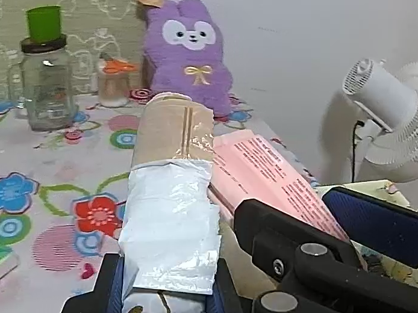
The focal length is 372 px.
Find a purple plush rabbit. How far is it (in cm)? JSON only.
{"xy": [187, 57], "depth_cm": 56.9}
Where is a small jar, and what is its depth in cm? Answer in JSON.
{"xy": [115, 81], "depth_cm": 60.4}
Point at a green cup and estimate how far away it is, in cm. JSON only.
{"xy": [44, 24], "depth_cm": 48.0}
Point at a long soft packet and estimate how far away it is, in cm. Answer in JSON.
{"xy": [172, 226], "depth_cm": 12.0}
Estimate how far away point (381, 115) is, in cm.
66.5
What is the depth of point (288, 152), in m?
0.517
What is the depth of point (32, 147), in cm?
52.0
